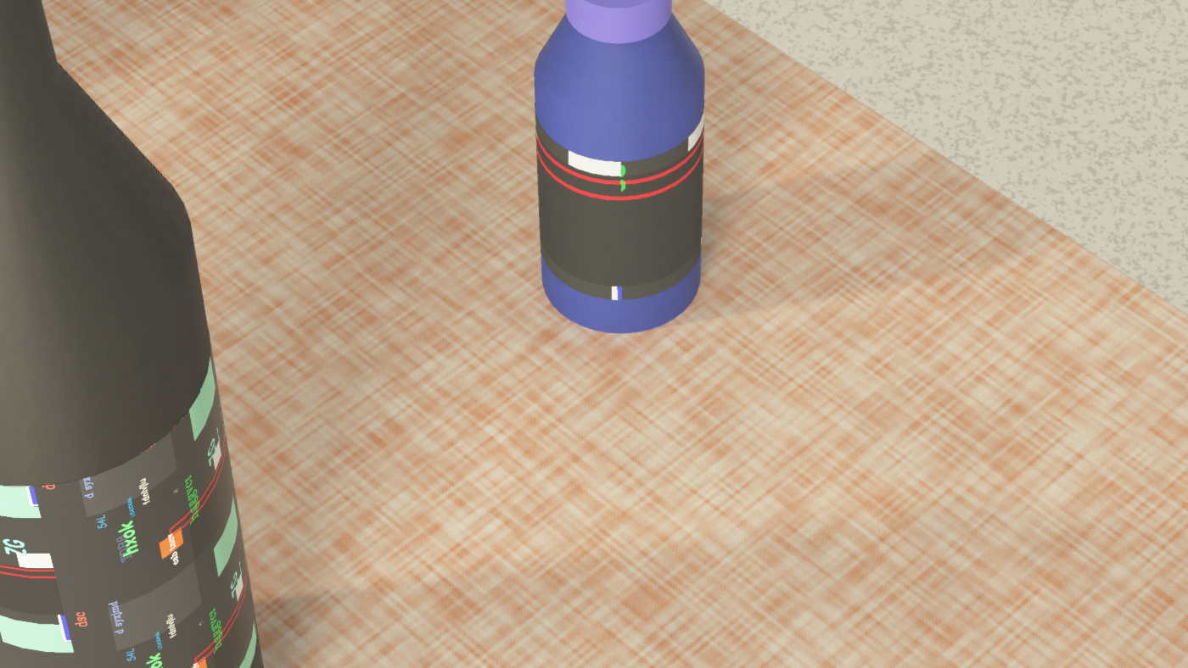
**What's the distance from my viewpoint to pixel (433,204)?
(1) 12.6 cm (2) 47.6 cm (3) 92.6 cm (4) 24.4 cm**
3

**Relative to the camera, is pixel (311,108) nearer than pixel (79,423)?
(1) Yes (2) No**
2

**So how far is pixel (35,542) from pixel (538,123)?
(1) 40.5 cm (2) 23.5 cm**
2

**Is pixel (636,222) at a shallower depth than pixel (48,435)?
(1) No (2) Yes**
1

